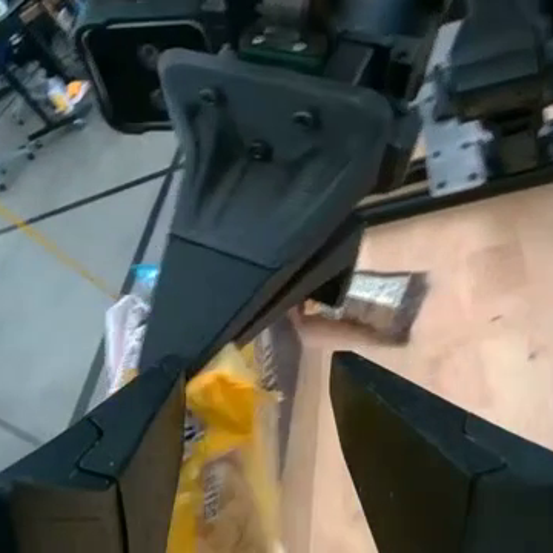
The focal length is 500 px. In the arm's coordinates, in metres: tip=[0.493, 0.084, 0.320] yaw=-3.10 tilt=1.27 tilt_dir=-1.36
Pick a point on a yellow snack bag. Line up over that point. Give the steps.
Yellow snack bag: pixel (226, 501)
Where the gripper would land: (266, 384)
Offset right in the image ≈ -0.019 m
Offset up in the image ≈ -0.016 m
Image right, in the arm's axes = (cos(yaw), sin(yaw)) = (cos(-3.10), sin(-3.10)) = (-0.999, -0.042)
Image up, in the arm's axes = (-sin(yaw), cos(yaw)) = (0.042, -0.999)
Move = offset right × image right + offset up × image up = -0.019 × (-0.999, -0.042) + (-0.016) × (0.042, -0.999) = (0.018, 0.017) m
Goal = tip + move = (0.493, 0.084) + (0.018, 0.017) = (0.511, 0.101) m
Length of the move = √(0.018² + 0.017²) = 0.025 m
Lined up before the move (within 0.02 m)? 0.025 ≥ 0.02, so no
